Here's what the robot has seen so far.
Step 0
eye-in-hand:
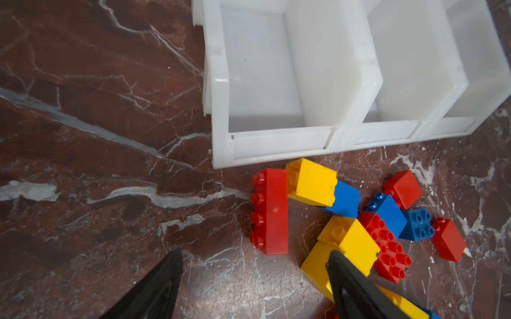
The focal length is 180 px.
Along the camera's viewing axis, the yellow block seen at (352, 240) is 16 cm out.
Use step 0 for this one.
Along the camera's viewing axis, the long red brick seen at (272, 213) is 15 cm out.
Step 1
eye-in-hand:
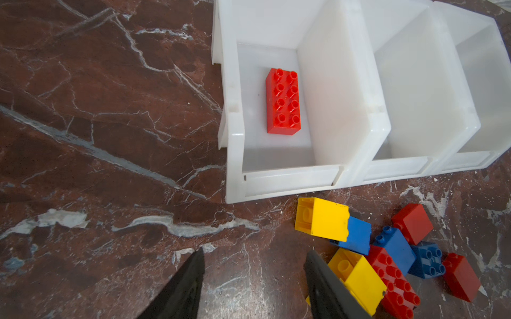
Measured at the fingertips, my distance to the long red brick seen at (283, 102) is 14 cm.
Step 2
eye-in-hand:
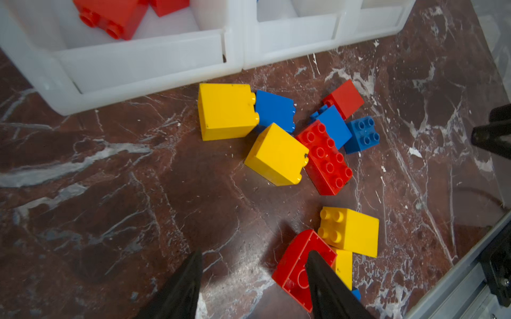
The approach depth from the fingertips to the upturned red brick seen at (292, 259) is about 3 cm.
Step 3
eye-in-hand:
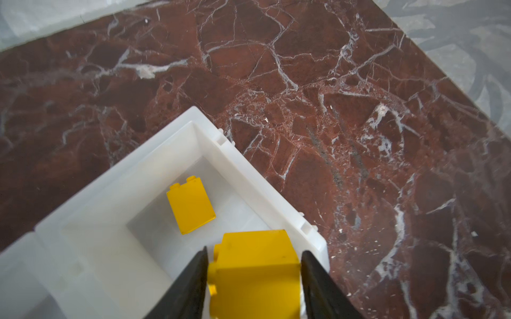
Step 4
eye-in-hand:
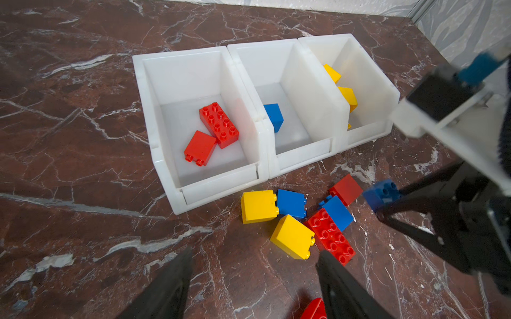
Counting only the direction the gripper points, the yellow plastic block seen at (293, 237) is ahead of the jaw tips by 9 cm.
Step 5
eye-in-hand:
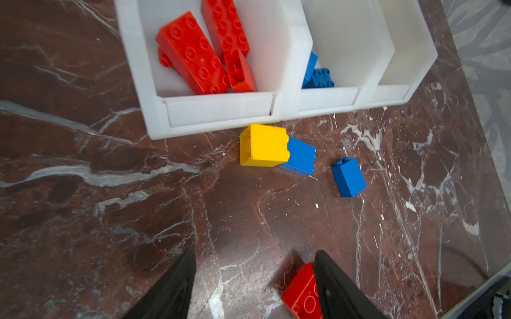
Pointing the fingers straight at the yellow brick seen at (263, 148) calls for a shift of 1 cm to the right and 2 cm up.
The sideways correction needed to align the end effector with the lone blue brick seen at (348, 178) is 12 cm to the right.
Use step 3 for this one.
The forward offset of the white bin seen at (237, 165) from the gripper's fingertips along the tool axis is 6 cm.
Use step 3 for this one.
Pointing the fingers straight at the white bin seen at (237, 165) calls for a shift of 1 cm to the left and 2 cm up.
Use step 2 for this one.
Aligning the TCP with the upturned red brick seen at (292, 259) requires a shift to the right.
